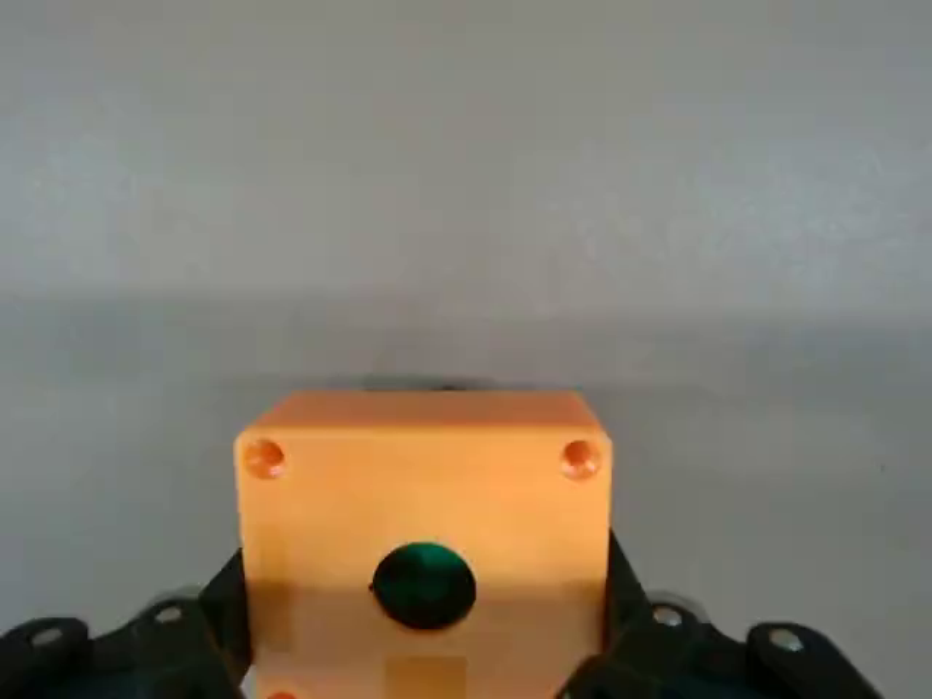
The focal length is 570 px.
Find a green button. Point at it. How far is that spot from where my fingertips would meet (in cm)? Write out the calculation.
Where the fingertips would meet: pixel (438, 541), depth ≈ 15.6 cm
Green button: pixel (425, 584), depth ≈ 12.2 cm
Ahead = object depth − fingertip depth = 12.2 − 15.6 = -3.4 cm
Right of the fingertips ≈ -0.1 cm
Down from the fingertips ≈ -0.1 cm
Total distance = √(ahead² + right² + down²) = √((-3.4)² + (-0.1)² + (-0.1)²) = 3.4 cm
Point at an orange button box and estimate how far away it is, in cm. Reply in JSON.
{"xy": [423, 510], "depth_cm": 11.9}
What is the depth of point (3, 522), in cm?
21.2
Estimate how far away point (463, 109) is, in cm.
19.2
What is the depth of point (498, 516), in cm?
11.9
